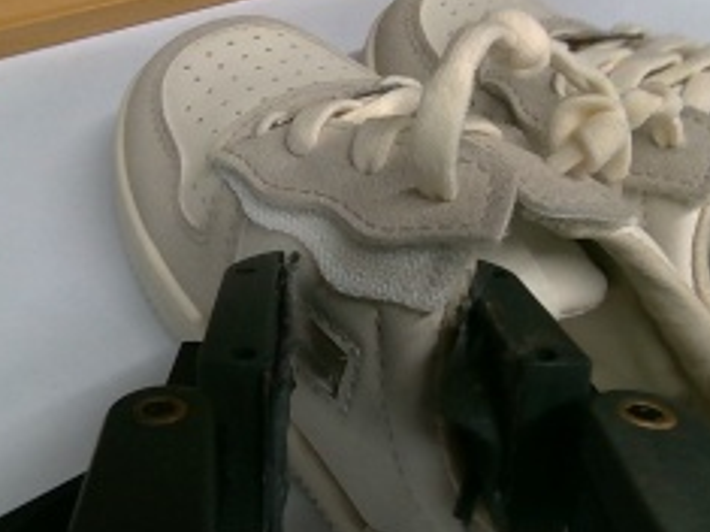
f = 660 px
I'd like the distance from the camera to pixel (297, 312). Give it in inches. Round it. 4 in.
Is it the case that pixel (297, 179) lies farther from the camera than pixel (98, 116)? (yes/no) No.
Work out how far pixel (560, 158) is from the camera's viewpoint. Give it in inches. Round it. 4 in.
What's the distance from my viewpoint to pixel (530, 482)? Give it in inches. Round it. 3 in.
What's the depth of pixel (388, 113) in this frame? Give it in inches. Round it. 4 in.
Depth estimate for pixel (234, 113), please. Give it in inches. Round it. 6 in.
